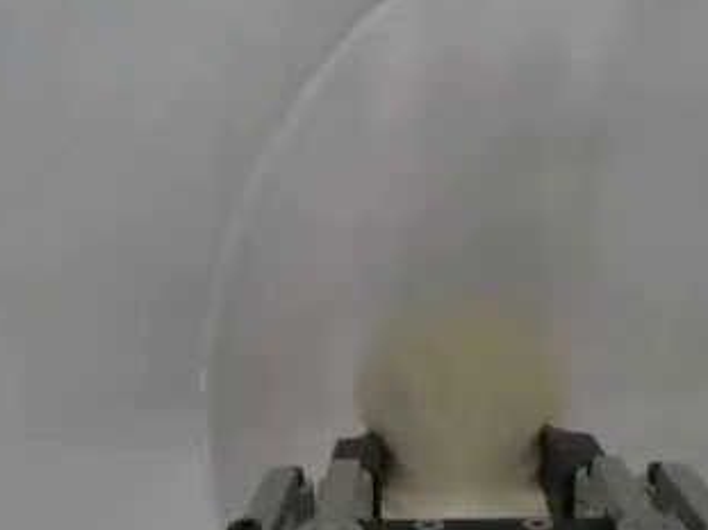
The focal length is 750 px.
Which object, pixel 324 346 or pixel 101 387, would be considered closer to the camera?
pixel 324 346

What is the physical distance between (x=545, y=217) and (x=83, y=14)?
0.543 feet

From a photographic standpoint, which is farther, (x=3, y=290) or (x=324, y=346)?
(x=3, y=290)

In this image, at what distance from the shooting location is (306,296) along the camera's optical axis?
0.24 metres

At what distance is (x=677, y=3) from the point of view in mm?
220

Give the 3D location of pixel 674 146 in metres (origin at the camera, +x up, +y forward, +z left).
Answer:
(0.038, 0.229, -0.102)

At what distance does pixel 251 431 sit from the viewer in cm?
23.8

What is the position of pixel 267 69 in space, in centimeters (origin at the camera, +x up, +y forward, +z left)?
(6.4, 25.0, 2.8)

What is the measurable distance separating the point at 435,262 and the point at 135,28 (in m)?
0.12

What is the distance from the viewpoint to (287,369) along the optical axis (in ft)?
0.78

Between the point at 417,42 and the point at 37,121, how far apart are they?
5.14 inches

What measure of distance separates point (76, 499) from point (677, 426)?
206 mm

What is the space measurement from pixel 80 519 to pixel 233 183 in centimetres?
12.8

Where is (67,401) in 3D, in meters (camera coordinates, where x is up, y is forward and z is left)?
(-0.047, 0.266, 0.097)

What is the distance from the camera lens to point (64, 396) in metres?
0.27

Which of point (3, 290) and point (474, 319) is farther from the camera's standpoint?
point (3, 290)

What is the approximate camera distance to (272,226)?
233 millimetres

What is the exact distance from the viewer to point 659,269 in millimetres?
235

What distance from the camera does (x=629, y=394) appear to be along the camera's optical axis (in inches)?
9.43

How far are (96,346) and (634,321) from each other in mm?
180

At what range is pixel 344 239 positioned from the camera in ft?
0.78
